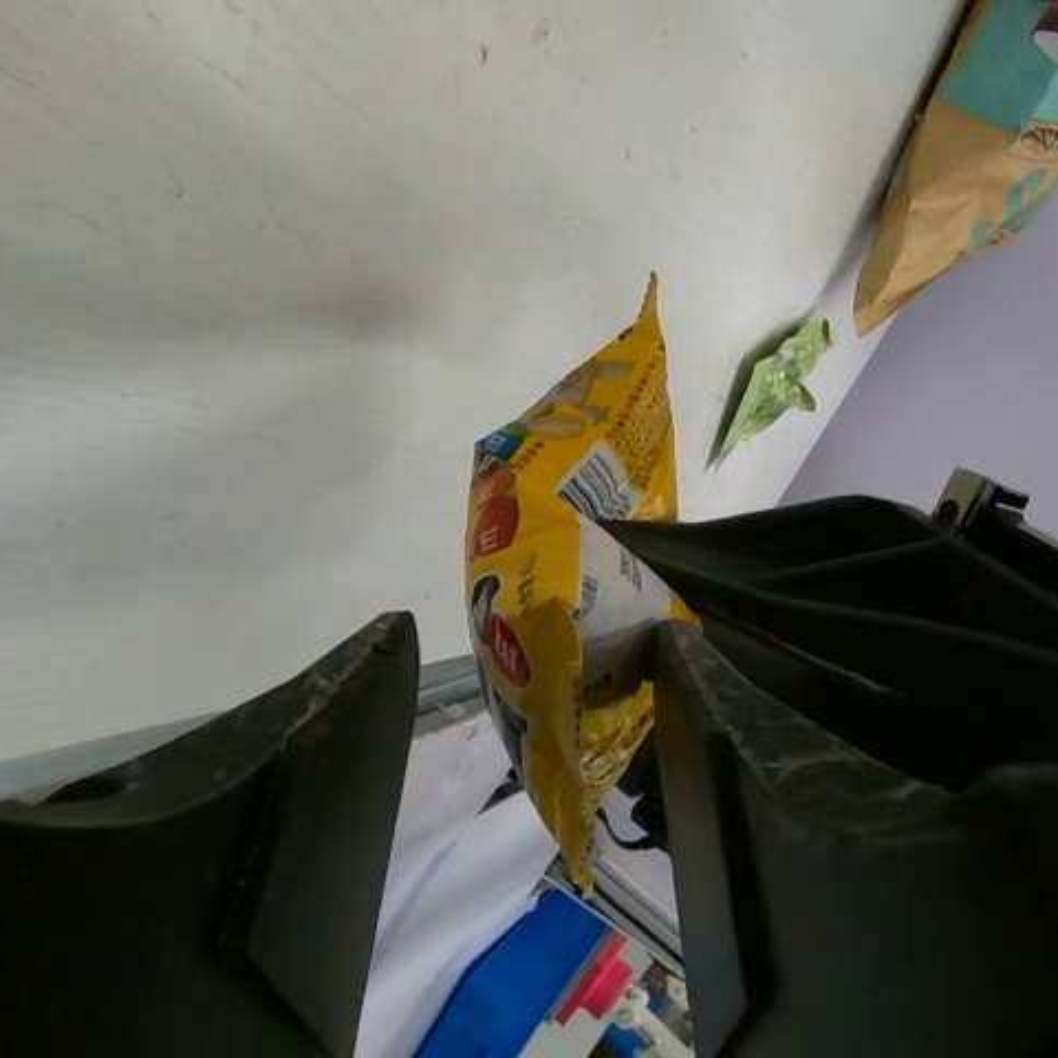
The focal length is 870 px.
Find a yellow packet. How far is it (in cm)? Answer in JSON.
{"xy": [567, 607], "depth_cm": 13.1}
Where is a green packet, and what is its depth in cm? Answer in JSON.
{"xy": [779, 391], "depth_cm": 53.4}
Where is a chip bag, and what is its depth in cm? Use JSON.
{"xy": [1037, 67], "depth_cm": 42.5}
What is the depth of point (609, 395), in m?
0.19
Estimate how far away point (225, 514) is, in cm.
20.7
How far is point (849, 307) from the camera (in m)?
0.61
